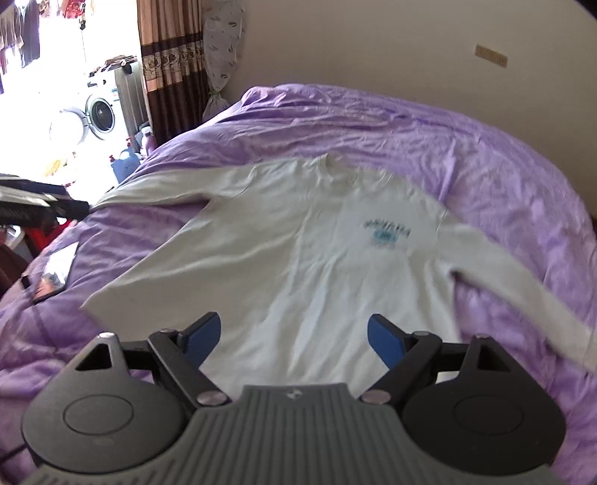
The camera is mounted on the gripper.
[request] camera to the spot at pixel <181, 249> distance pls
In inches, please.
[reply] 17.0 inches.
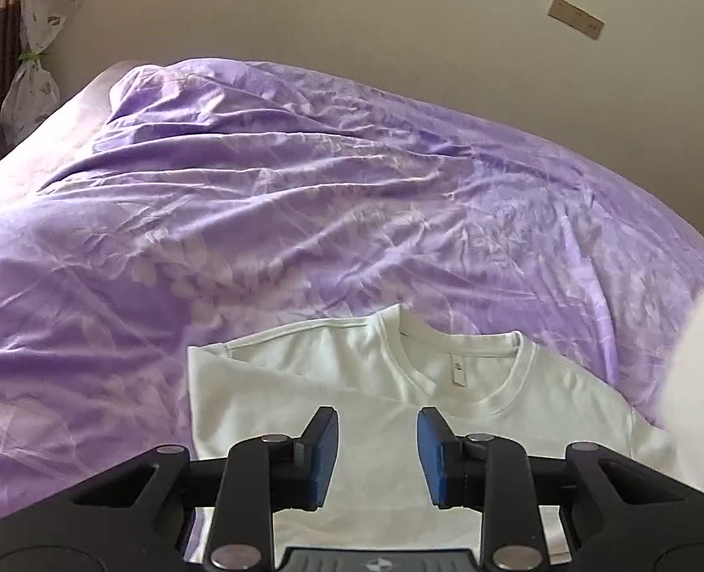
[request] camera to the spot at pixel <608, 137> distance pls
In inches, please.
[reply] 72.6 inches.
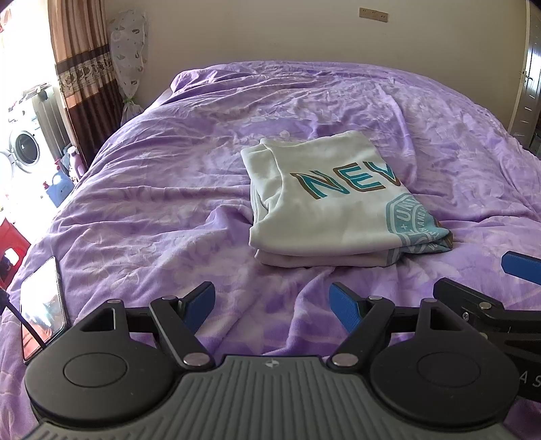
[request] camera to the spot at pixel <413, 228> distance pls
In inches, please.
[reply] 10.8 inches.
